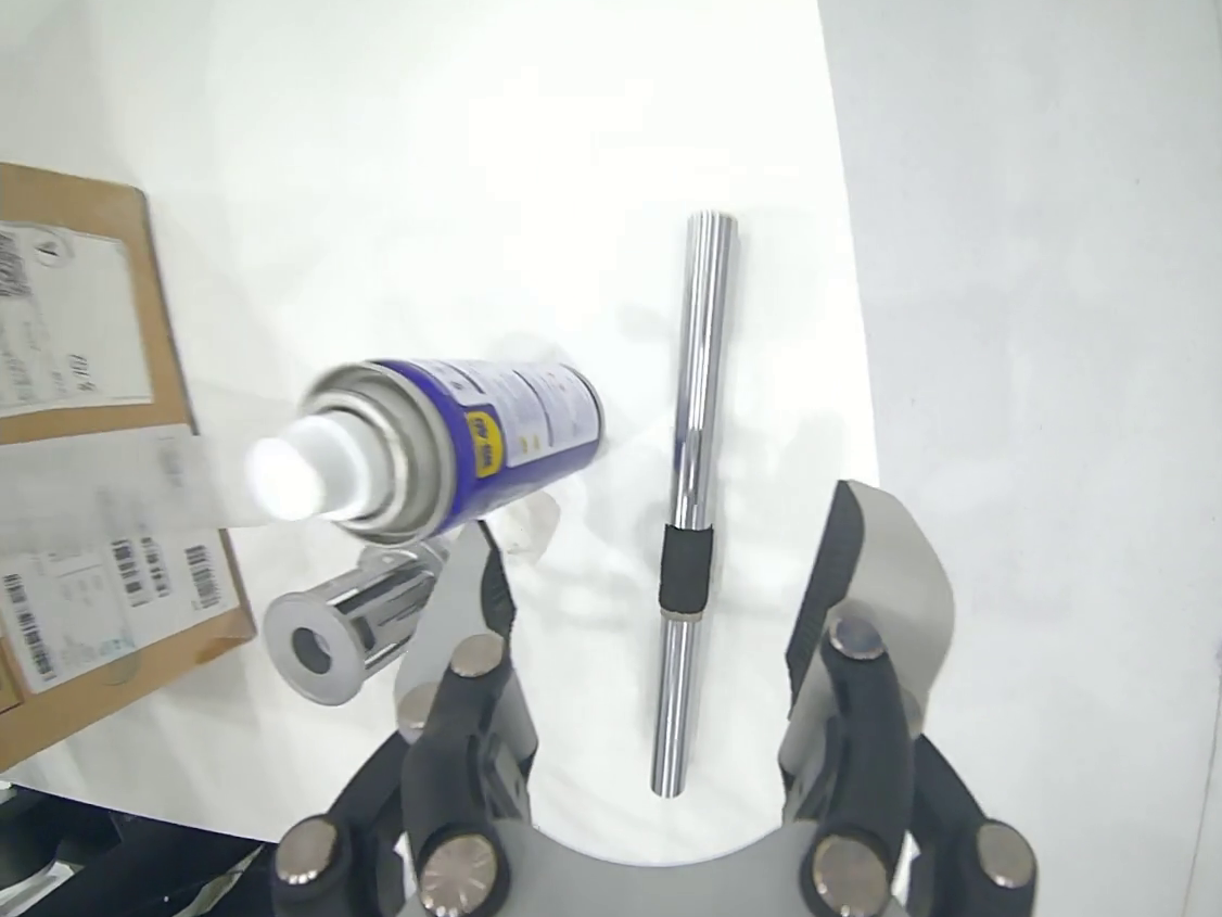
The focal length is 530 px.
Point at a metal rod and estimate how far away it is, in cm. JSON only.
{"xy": [697, 400], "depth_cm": 17.8}
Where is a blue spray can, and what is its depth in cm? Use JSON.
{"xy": [491, 435], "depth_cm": 13.2}
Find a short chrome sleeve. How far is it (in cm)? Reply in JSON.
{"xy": [330, 624], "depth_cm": 18.5}
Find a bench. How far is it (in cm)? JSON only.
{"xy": [433, 138], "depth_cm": 18.8}
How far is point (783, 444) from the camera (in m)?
0.188
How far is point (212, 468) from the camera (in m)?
0.263
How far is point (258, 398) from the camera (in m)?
0.242
